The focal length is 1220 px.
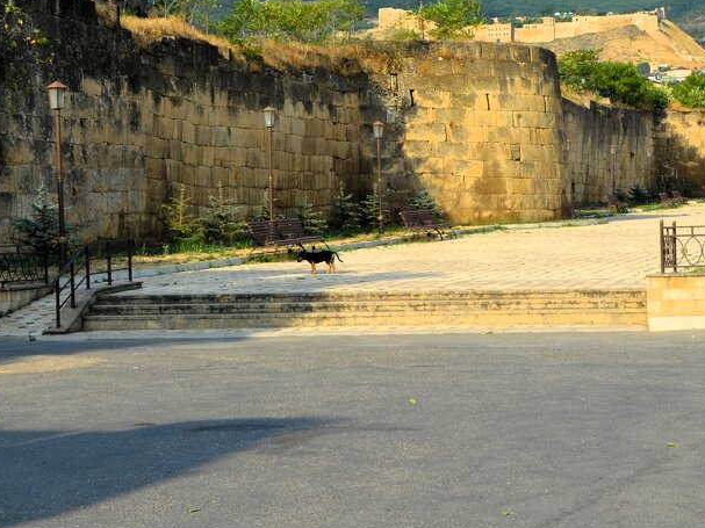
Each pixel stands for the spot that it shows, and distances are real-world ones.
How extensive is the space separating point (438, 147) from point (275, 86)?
257 inches

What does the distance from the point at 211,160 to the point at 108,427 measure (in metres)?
20.8

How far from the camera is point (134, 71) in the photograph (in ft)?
88.4

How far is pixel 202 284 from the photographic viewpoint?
20.9 metres

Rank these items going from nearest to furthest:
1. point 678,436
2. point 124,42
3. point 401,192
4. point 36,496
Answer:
1. point 36,496
2. point 678,436
3. point 124,42
4. point 401,192

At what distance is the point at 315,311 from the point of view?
18.4m

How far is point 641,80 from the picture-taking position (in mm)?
77529

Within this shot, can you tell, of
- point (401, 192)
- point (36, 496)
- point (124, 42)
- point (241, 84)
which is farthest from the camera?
point (401, 192)

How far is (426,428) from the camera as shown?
9425mm

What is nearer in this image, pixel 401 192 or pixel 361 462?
pixel 361 462

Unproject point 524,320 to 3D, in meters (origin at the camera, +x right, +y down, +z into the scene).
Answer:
(2.49, 0.82, 17.69)

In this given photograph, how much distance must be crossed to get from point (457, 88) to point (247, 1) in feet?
53.8

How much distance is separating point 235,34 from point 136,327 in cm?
1865

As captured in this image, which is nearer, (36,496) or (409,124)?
(36,496)

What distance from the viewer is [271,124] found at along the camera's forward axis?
2887 cm

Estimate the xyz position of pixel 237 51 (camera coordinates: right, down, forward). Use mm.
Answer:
(-2997, -5539, 31690)

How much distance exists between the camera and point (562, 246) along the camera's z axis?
29191 millimetres

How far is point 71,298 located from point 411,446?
35.7 ft

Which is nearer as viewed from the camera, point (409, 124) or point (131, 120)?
point (131, 120)

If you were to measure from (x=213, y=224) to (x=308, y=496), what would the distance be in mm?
22117

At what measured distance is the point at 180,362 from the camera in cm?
1404

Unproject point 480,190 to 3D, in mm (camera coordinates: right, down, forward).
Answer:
(3972, -2275, 37816)

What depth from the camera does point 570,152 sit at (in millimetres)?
46778
